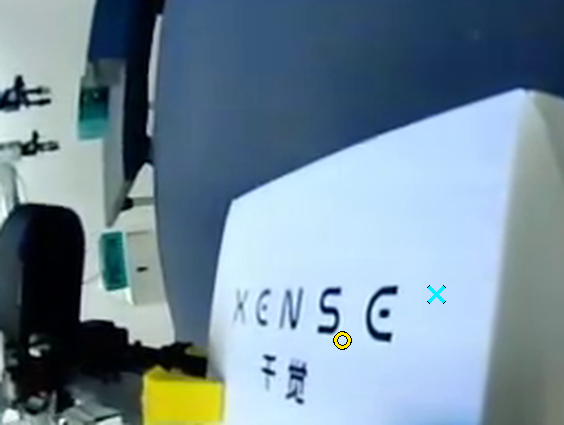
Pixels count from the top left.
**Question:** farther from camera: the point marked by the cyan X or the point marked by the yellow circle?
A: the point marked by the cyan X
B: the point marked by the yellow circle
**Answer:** B

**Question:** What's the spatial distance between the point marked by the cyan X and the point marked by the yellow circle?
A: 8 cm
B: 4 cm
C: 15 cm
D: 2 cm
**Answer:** B

